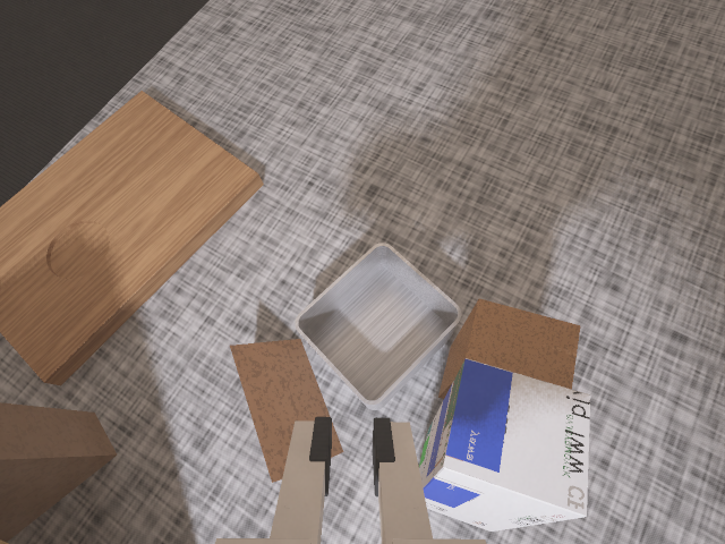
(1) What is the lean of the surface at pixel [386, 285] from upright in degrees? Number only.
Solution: 90
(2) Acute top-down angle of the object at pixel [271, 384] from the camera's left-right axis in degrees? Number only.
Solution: 67
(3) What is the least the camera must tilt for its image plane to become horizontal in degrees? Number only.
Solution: 22
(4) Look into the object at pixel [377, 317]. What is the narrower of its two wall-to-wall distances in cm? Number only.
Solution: 7.0
